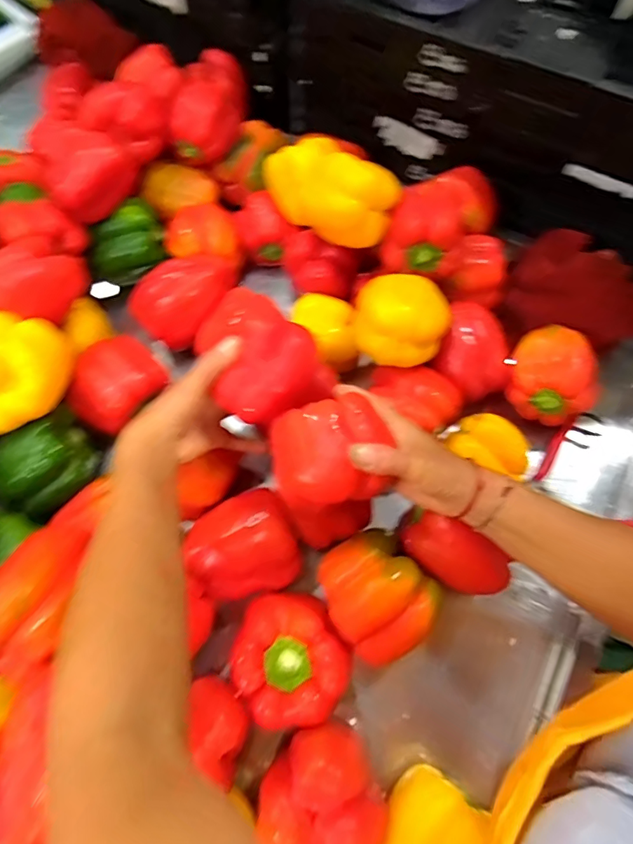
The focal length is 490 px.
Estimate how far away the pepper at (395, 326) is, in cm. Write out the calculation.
Opposite edges: (352, 321), (451, 321)
True size ≈ 9.7 cm
Apparent size = 451 - 352 = 99 px
Depth = focal length × true size / apparent size = 490 × 9.7 / 99 = 48.0 cm
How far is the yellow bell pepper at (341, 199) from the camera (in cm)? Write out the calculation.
Opposite edges: (266, 159), (389, 223)
True size ≈ 14.8 cm
Apparent size = √((389 - 266)² + (223 - 159)²) = 139 px
Depth = focal length × true size / apparent size = 490 × 14.8 / 139 = 52.2 cm
